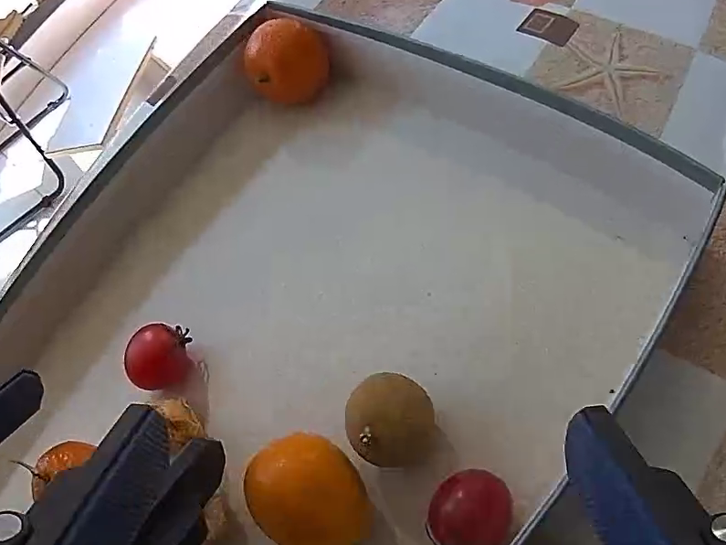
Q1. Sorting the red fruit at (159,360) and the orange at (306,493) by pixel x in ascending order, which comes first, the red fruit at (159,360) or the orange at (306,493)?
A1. the red fruit

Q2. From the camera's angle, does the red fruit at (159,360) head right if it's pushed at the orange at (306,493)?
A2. yes

